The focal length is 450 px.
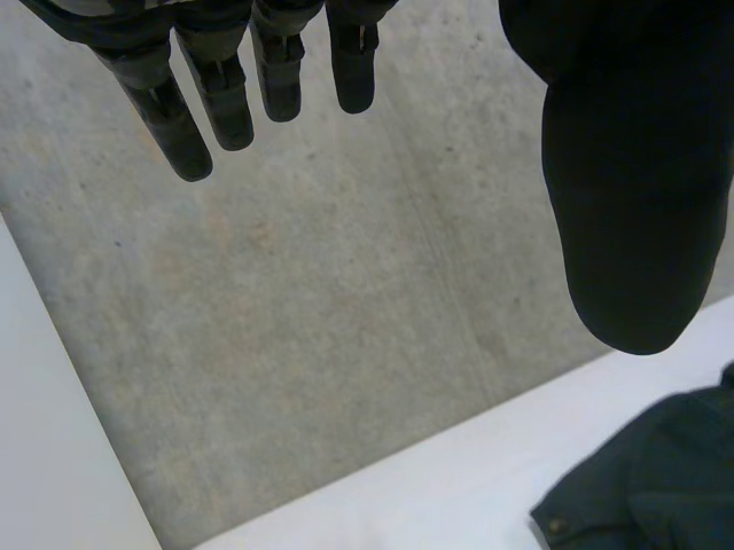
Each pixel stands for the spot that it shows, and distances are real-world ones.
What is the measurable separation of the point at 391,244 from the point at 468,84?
11.25 inches

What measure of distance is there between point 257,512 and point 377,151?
0.597 meters

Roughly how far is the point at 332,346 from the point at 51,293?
1.350 ft

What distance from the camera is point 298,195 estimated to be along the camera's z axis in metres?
0.684

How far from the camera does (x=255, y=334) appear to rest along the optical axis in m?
0.687

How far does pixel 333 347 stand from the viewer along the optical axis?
70.8cm

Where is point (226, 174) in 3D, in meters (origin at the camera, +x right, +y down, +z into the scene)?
(-0.210, -0.154, 0.665)

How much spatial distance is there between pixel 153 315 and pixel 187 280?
7.2 cm

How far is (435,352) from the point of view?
2.413 ft

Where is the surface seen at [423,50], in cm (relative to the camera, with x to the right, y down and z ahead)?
(8.7, -35.8, 70.1)

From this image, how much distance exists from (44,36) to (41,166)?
0.177 meters

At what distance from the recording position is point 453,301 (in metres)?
0.736

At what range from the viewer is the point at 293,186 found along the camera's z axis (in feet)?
2.238

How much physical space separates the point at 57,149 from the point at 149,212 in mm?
148

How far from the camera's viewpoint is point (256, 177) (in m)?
0.672

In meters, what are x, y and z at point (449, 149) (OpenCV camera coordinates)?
(0.129, -0.207, 0.719)

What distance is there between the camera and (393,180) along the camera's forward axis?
707 mm

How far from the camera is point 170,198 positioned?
2.150 ft
